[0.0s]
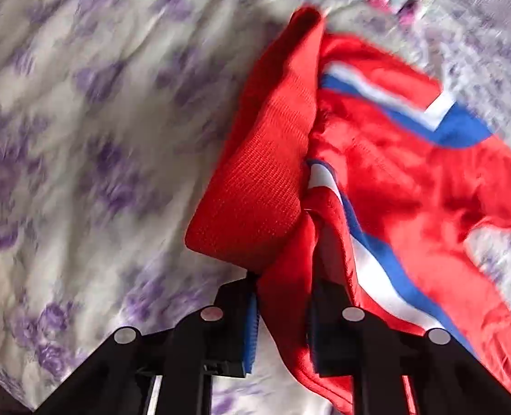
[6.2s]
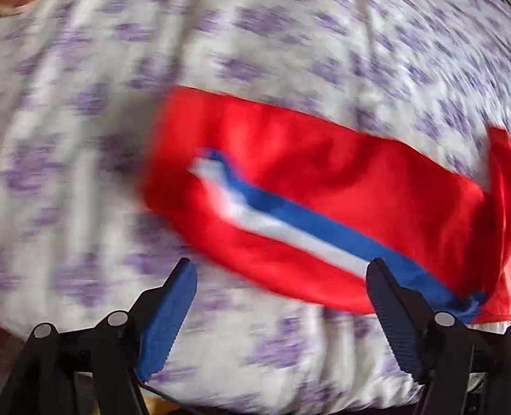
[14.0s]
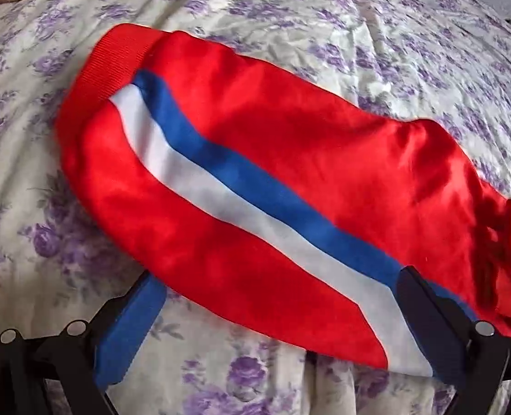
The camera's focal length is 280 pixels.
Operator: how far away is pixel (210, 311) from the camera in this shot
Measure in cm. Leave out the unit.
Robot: 11.6
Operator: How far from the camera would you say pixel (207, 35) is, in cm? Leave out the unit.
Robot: 22.3
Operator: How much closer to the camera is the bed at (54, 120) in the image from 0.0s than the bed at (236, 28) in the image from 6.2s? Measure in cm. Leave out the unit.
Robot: 14.1
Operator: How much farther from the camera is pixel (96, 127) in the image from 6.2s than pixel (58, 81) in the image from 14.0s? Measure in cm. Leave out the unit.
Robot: 5.7
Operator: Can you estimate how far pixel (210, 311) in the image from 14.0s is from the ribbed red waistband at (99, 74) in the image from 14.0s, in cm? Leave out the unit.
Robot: 12.7
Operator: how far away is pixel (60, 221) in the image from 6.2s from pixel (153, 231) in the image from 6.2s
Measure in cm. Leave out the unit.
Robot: 8.3
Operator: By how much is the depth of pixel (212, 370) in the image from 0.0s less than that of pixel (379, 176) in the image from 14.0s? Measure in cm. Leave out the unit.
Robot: 10.3
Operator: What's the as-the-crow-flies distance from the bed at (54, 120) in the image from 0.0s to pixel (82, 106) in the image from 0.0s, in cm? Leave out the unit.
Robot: 2.2
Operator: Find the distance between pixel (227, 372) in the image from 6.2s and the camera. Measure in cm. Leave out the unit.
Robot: 18.7
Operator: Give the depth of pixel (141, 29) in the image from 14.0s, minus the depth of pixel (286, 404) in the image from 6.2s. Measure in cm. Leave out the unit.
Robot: -7.0
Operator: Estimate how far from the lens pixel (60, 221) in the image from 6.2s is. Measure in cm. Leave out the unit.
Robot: 18.8
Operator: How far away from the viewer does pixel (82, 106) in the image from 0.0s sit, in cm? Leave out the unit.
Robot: 15.4
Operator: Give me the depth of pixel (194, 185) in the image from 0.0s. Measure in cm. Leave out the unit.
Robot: 16.4
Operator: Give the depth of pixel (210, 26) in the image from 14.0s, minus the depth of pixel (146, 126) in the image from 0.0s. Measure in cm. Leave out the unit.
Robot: 6.6
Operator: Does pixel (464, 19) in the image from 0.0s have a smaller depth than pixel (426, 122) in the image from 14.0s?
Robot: no
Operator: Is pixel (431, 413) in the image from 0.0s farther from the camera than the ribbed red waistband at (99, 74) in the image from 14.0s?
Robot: no
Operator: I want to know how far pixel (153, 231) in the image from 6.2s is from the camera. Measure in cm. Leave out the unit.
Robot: 20.4
